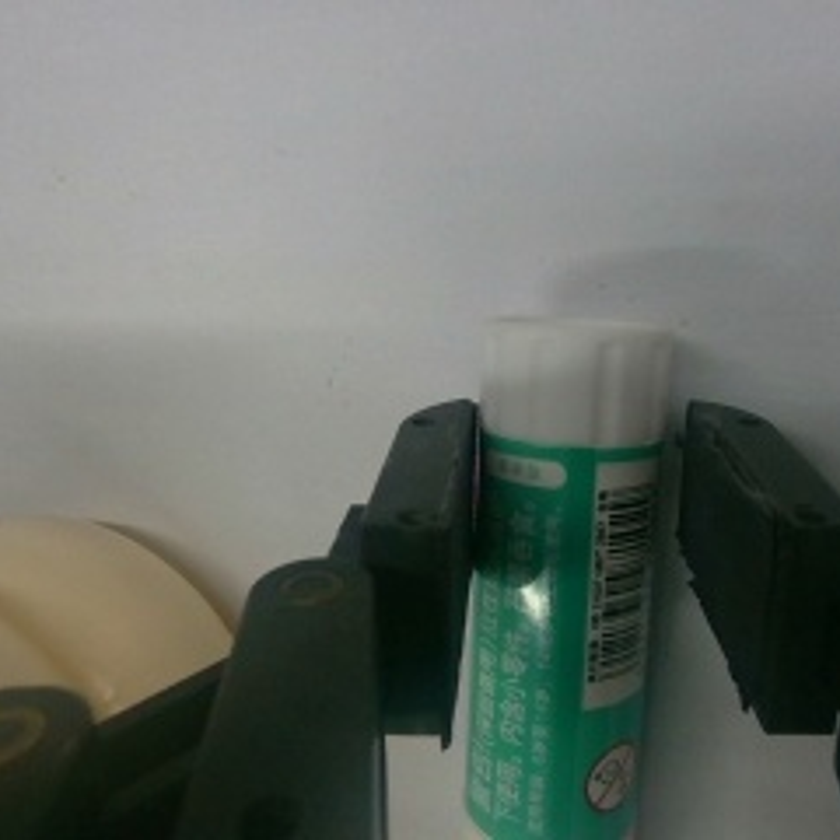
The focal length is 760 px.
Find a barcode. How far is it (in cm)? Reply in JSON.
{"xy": [624, 502], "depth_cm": 8.2}
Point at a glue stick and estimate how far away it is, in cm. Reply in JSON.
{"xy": [572, 372], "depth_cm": 7.9}
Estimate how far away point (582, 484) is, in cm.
8.0
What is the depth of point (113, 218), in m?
0.139
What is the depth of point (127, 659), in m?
0.118
